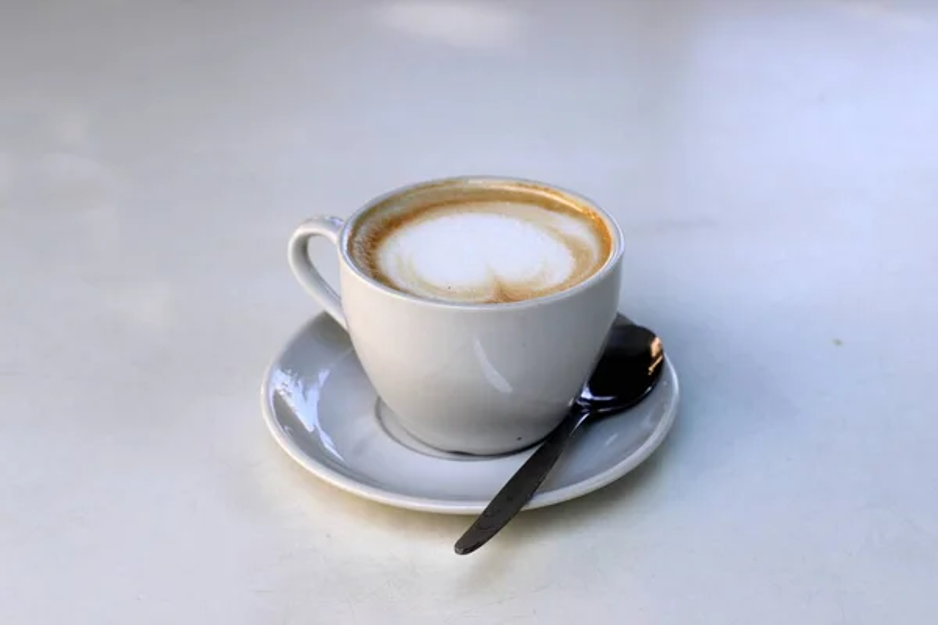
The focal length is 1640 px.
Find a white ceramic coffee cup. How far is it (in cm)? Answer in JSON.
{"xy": [468, 342], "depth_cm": 54.0}
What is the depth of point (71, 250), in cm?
74.4
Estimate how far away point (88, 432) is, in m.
0.60
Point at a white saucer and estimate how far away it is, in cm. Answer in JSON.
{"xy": [408, 467], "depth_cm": 57.2}
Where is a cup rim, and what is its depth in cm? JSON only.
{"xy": [485, 303], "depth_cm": 54.6}
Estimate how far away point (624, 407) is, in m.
0.59
